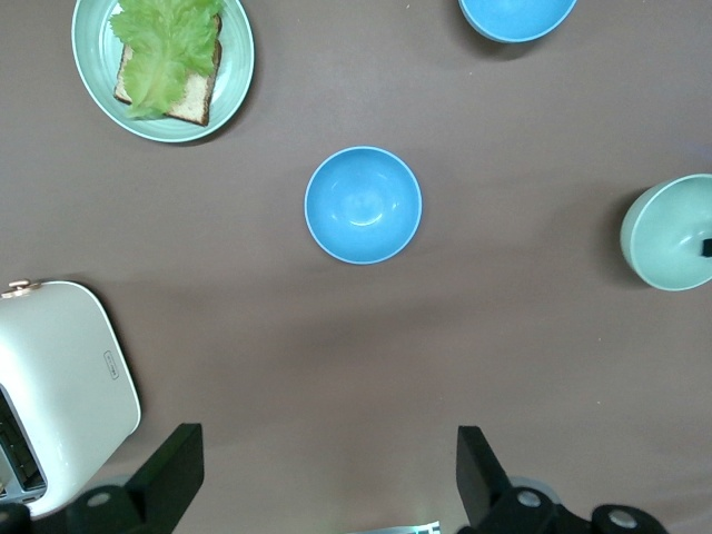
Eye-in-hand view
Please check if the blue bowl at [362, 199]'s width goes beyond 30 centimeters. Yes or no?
No
